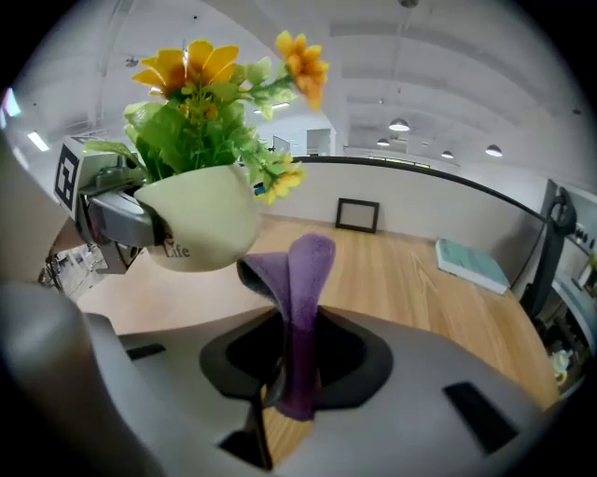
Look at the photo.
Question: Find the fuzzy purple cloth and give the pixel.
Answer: <303, 279>

